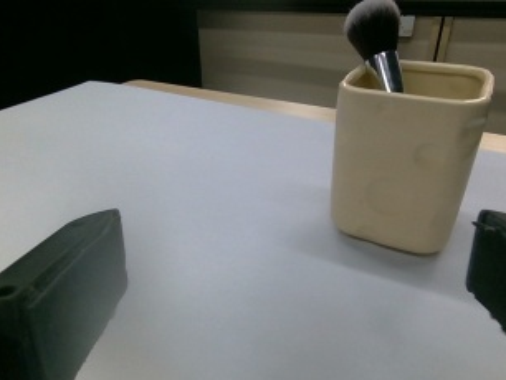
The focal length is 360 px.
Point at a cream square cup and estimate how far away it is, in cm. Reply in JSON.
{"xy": [407, 154], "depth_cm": 20.3}
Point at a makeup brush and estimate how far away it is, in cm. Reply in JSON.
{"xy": [377, 38], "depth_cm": 23.1}
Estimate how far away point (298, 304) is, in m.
0.213
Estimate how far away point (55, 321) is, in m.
0.063
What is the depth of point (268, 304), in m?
0.214
